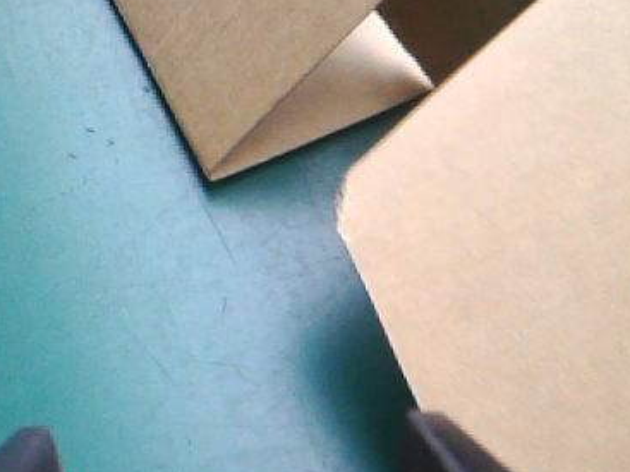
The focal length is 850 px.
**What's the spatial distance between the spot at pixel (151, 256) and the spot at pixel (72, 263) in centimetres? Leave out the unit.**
3.1

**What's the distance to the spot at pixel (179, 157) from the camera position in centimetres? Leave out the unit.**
35.0

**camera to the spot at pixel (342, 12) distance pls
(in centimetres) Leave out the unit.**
30.6

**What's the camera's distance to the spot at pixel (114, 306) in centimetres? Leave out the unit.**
32.2

